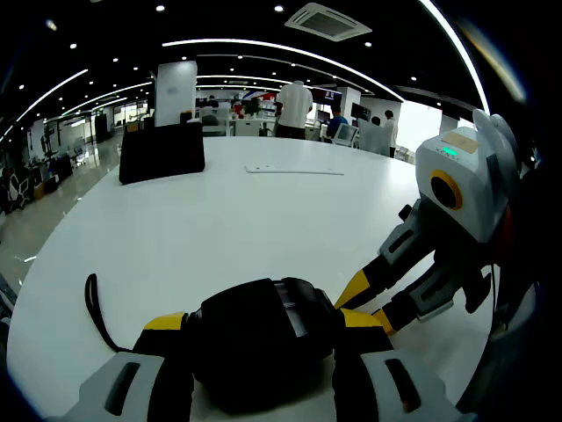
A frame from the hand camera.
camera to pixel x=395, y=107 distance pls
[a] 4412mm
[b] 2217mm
a
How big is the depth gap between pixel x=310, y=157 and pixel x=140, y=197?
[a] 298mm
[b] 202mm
a
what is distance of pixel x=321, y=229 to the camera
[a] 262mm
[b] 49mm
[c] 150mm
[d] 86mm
a
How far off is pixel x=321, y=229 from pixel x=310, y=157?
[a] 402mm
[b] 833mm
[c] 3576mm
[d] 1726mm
a
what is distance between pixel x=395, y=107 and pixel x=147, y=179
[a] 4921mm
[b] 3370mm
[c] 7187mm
c
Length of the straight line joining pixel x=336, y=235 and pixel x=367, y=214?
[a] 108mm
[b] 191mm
a
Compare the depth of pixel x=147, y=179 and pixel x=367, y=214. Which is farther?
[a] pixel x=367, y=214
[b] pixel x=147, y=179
b
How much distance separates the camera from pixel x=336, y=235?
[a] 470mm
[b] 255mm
b
